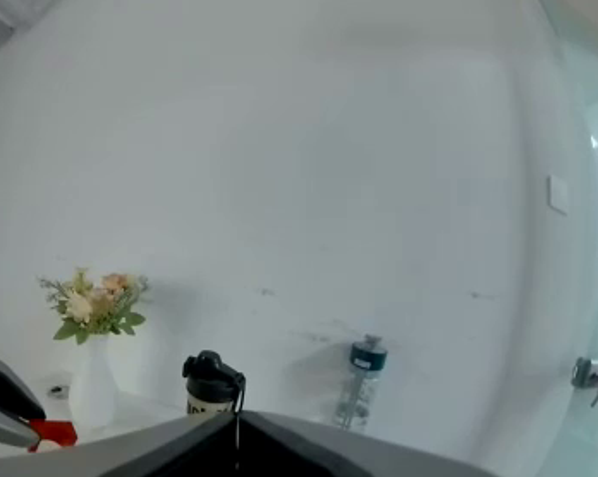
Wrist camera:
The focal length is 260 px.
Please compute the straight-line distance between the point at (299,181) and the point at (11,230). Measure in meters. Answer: 0.874 m
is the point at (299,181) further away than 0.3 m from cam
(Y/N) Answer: Y
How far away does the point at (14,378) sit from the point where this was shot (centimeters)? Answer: 16.3 cm
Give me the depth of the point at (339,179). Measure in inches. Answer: 22.3 in
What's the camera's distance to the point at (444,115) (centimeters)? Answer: 60.6 cm
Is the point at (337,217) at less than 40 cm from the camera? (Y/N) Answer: N
